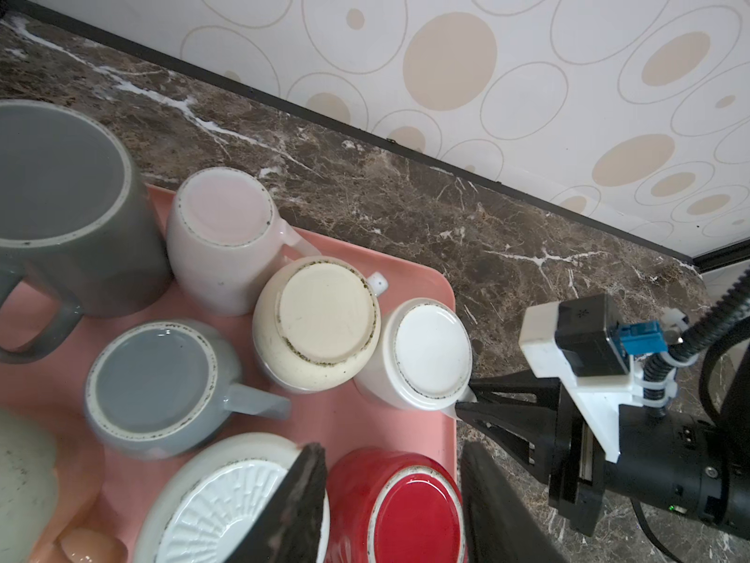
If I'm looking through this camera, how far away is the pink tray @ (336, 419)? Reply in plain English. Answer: Somewhere near 27.7 centimetres.
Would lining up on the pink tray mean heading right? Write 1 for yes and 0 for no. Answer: 0
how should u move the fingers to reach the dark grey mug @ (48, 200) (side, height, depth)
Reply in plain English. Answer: You'd move 16.0 centimetres left, 5.4 centimetres up and 8.8 centimetres forward.
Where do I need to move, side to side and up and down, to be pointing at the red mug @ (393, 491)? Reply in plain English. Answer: Slide 0.1 centimetres right and 10.9 centimetres down.
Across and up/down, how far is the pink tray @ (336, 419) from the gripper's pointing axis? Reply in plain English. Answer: To line the gripper up with the pink tray @ (336, 419) in its own frame, it should move 4.8 centimetres left and 13.8 centimetres down.
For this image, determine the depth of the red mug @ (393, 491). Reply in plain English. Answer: The depth is 19.6 centimetres.
